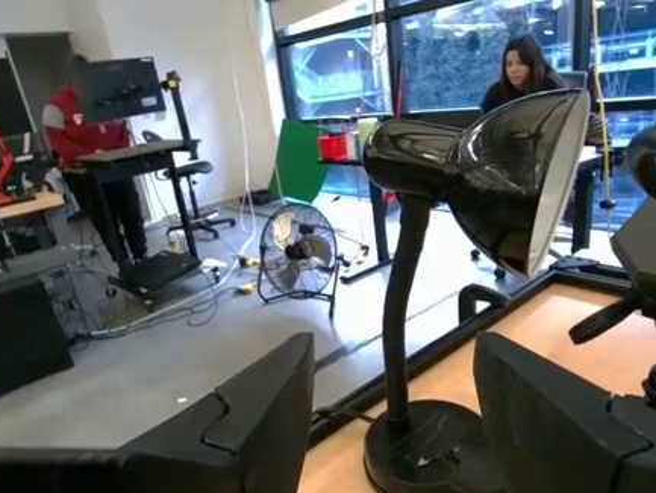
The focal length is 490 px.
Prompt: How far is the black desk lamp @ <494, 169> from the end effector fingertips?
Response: It measures 25.4 centimetres.

